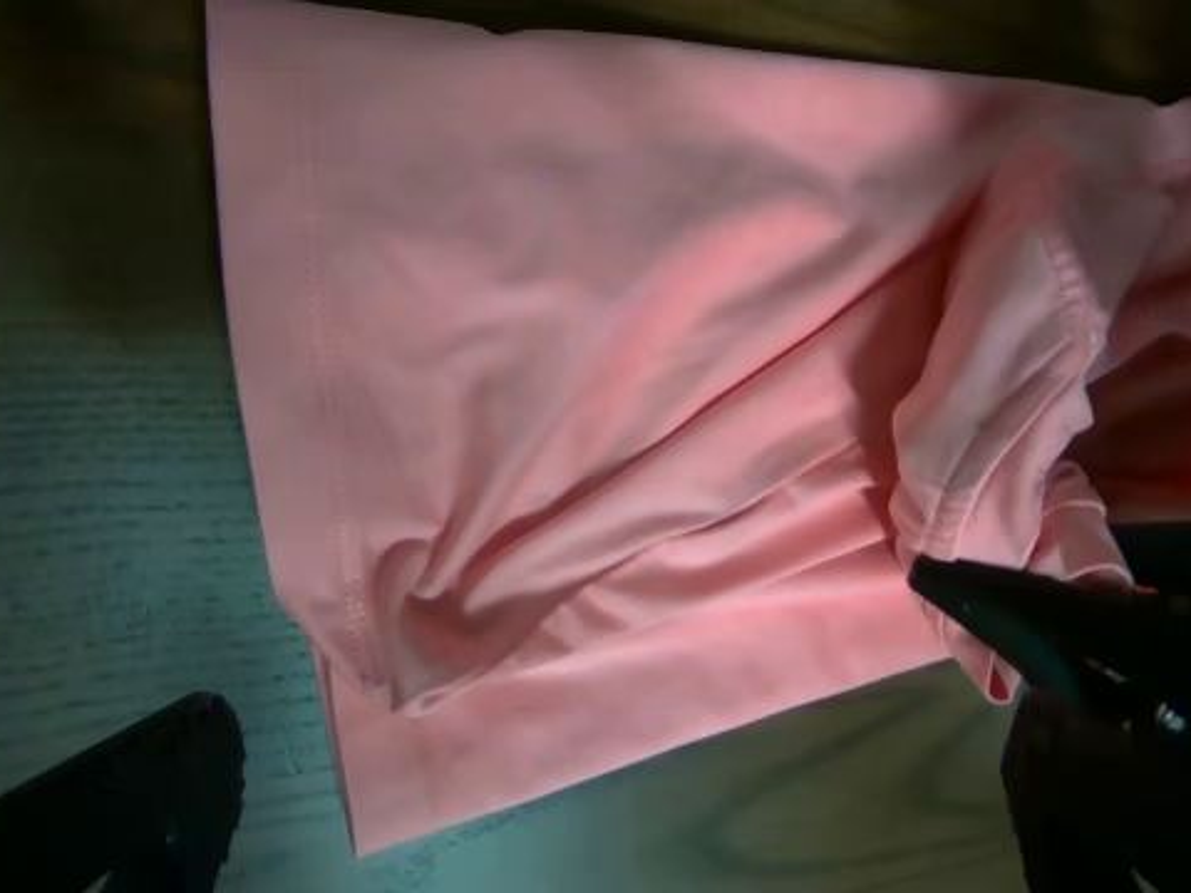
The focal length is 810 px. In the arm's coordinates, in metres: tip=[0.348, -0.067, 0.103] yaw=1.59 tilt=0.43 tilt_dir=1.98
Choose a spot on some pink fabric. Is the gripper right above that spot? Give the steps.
Pink fabric: at (698, 311)
Going straight down, the gripper lands at: (438, 486)
Gap right in the picture ≈ 0.063 m
Gap up in the picture ≈ 0.036 m
Picture right, in the arm's axes = (cos(yaw), sin(yaw)) = (cos(1.59), sin(1.59)) = (-0.019, 1.000)
Picture up, in the arm's axes = (-sin(yaw), cos(yaw)) = (-1.000, -0.019)
Move = gap right · picture right + gap up · picture up = 0.063 · (-0.019, 1.000) + 0.036 · (-1.000, -0.019) = (-0.037, 0.062) m
New position = tip + move = (0.348, -0.067) + (-0.037, 0.062) = (0.311, -0.005) m
Distance to move = √((-0.037)² + 0.062²) = 0.072 m
Lined up (within 0.02 m)? 0.072 ≥ 0.02, so no
